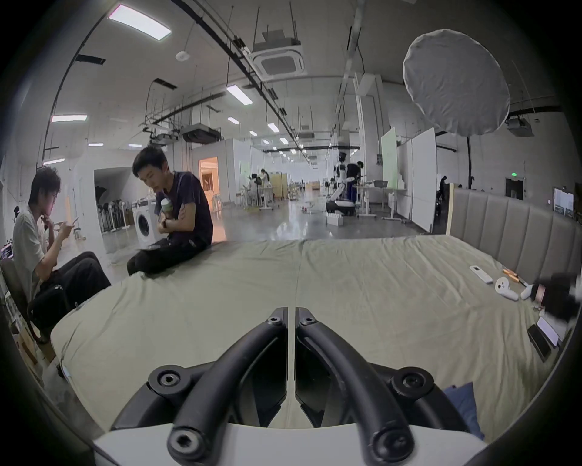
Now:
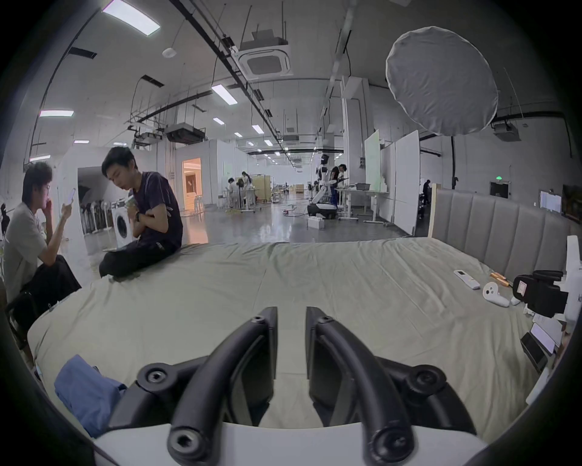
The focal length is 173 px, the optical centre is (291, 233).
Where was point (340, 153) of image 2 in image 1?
[356, 150]
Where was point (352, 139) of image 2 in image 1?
[368, 136]
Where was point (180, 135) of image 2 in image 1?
[196, 135]
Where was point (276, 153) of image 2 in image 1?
[292, 150]
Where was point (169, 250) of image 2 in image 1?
[199, 247]
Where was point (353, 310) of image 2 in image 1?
[384, 299]
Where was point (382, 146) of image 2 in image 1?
[398, 143]
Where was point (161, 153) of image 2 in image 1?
[177, 153]
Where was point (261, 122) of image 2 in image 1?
[276, 120]
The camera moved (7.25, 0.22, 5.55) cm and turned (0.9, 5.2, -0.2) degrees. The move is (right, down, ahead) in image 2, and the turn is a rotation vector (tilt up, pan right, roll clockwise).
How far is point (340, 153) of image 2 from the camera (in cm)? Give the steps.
Match in image 1: (356, 150)
Lens distortion: too large to triangulate
Depth by eye ≈ 667.1 cm
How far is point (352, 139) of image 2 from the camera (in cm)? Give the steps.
Match in image 1: (368, 136)
Lens distortion: too large to triangulate
Depth by eye ≈ 516.9 cm
